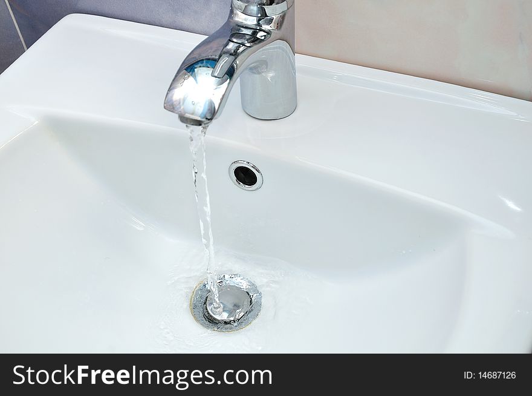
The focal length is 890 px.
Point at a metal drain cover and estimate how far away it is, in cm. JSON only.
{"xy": [231, 301], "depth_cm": 73.6}
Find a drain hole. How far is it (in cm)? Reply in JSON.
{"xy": [245, 175], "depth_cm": 73.0}
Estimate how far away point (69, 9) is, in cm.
86.2
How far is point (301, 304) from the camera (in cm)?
72.0
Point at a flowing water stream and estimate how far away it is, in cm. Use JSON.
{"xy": [203, 207], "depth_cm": 75.0}
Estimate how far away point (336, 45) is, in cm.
76.3
